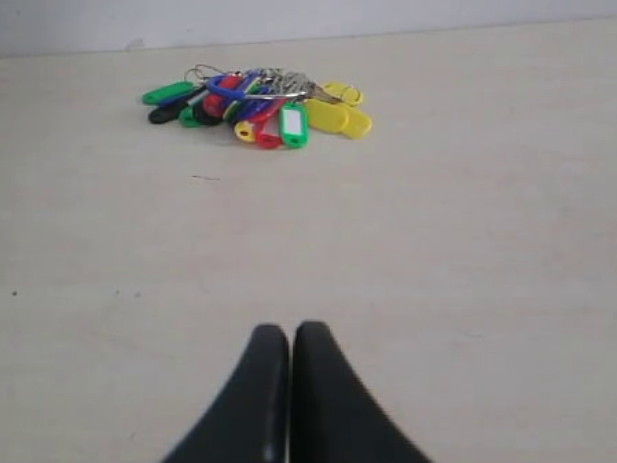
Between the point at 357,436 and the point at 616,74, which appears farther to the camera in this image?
the point at 616,74

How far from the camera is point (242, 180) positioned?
0.48m

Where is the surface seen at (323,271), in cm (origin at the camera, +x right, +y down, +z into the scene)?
(0.9, 2.3, 39.7)

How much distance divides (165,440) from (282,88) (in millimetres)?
318

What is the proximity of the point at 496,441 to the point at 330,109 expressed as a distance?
0.29 meters

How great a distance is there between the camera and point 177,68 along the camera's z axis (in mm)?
637

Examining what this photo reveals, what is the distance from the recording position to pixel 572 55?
58.5 centimetres

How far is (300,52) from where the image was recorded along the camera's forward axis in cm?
63.9

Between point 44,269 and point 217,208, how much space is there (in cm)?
11.5

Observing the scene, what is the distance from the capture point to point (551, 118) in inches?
19.98

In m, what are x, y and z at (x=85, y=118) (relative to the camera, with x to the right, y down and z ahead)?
(-0.191, -0.097, 0.574)

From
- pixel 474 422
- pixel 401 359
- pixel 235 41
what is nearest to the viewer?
pixel 474 422

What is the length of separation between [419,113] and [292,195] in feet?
0.46

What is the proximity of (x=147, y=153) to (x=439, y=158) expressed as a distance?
22.1 cm

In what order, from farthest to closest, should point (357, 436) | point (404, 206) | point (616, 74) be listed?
1. point (616, 74)
2. point (404, 206)
3. point (357, 436)

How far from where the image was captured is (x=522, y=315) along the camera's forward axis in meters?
0.36

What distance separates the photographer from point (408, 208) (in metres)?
0.44

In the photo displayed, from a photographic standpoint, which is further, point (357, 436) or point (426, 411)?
point (426, 411)

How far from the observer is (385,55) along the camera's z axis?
0.62m

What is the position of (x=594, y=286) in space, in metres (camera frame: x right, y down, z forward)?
(0.153, 0.029, 0.371)

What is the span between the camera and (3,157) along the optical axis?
0.53m

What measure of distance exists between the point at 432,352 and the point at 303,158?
0.20m

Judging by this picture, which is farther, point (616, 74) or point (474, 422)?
point (616, 74)
